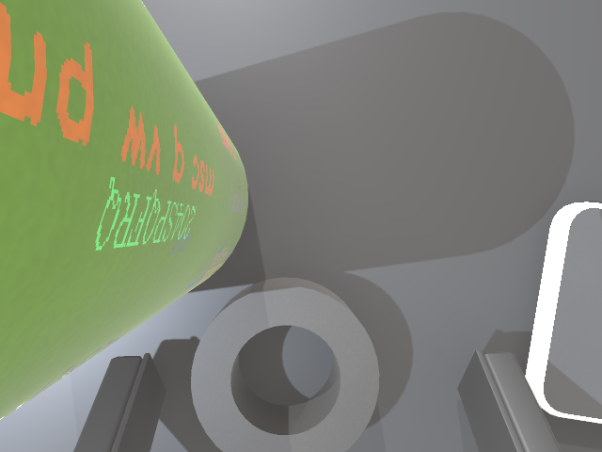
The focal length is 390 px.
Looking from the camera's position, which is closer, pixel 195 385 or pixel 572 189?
pixel 195 385

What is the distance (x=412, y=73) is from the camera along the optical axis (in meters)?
0.134

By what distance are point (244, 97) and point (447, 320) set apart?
4.06 inches

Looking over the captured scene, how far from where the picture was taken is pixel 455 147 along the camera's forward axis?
135 mm

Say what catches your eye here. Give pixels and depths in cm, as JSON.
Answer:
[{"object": "can", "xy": [101, 185], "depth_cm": 2.7}]

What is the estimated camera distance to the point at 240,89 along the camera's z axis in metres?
0.132

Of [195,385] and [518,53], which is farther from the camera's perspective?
[518,53]

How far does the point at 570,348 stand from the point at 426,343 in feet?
0.149

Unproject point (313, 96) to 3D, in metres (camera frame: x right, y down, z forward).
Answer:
(0.004, -0.044, 0.133)

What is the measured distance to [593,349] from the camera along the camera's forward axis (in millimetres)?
128

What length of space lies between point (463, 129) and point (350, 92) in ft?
0.135

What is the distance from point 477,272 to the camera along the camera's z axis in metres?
0.135

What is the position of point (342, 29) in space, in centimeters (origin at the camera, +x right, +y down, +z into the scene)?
(1.4, -6.7, 13.3)

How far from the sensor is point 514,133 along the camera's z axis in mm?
136

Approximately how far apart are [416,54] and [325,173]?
0.169 ft

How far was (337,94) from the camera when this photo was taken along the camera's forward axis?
133mm

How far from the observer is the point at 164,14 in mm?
131
